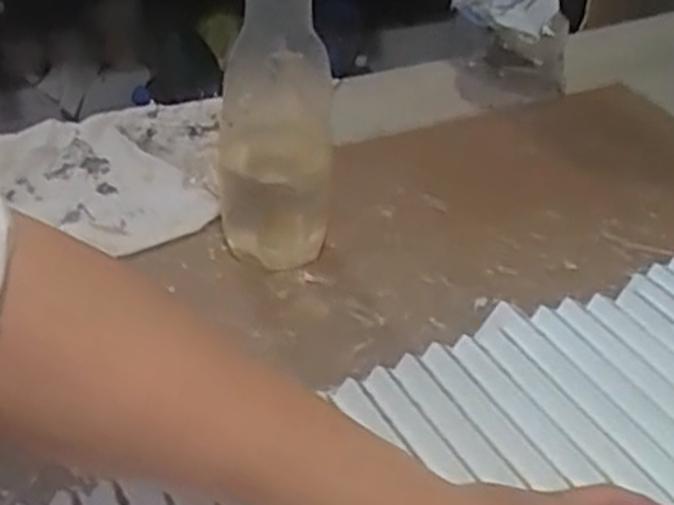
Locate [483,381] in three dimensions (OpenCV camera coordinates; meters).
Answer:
(0.080, 0.071, 0.499)

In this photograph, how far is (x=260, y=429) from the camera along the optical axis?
1.100 ft

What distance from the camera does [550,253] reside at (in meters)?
0.681

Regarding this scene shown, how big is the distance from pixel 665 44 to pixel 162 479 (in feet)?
2.644

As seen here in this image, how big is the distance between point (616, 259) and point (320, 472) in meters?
0.389

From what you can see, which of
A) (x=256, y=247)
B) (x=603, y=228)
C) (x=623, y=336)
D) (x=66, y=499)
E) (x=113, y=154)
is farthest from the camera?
(x=113, y=154)

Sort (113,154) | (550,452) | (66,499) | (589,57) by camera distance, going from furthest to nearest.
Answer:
(589,57)
(113,154)
(550,452)
(66,499)

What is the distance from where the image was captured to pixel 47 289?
313 millimetres

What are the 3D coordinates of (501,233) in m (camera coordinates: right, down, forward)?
(0.129, -0.015, 0.704)

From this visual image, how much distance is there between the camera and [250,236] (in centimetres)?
62.8

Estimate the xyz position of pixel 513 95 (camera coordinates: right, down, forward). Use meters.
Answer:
(0.174, -0.156, 0.879)

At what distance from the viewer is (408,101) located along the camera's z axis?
0.920 metres

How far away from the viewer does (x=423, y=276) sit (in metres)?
0.633

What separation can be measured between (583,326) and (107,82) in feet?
4.809

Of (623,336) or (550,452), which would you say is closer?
(550,452)

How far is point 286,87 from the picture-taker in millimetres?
592

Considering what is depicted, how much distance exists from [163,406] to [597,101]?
0.613 meters

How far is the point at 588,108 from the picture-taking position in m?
0.810

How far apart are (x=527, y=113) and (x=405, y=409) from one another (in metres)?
0.428

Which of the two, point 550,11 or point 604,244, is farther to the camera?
point 550,11

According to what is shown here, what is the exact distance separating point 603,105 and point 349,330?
0.375 meters

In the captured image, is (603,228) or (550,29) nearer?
(603,228)

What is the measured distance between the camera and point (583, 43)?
973 mm
